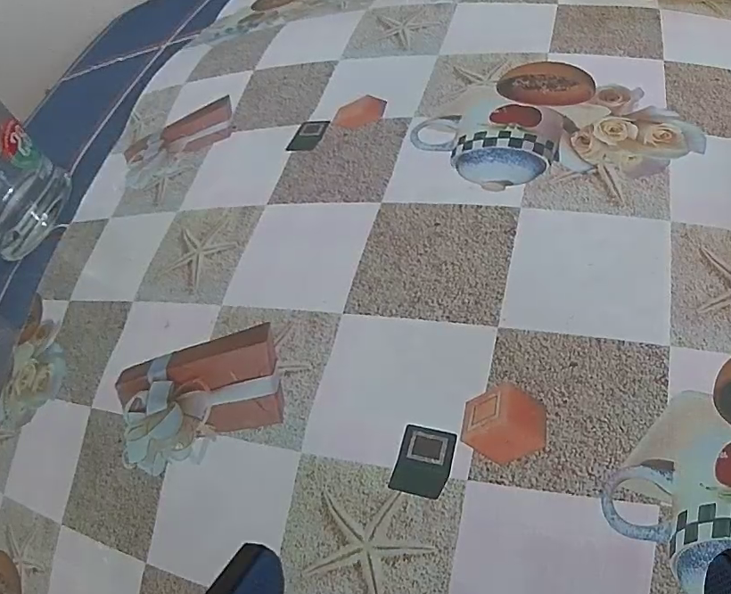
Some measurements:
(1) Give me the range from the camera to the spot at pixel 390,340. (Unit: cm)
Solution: 21.9 cm
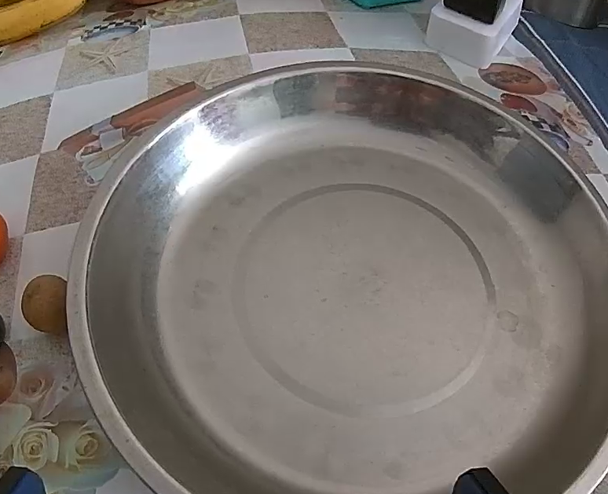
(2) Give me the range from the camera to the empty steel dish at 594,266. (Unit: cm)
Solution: 19.1 cm
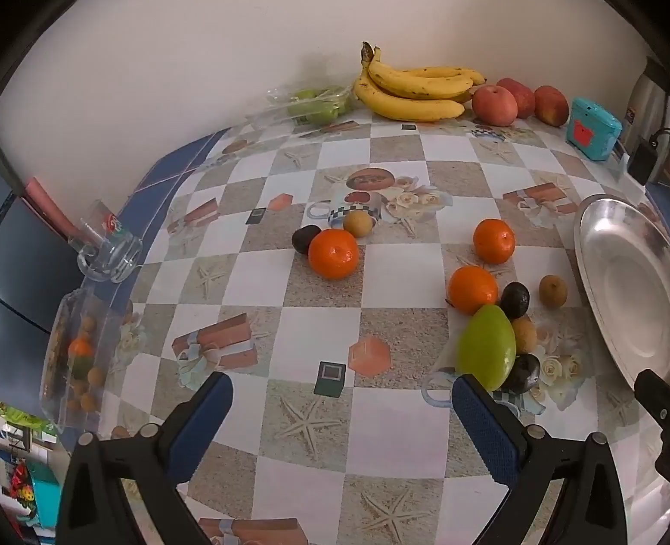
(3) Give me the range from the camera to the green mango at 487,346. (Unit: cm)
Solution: 13.0 cm
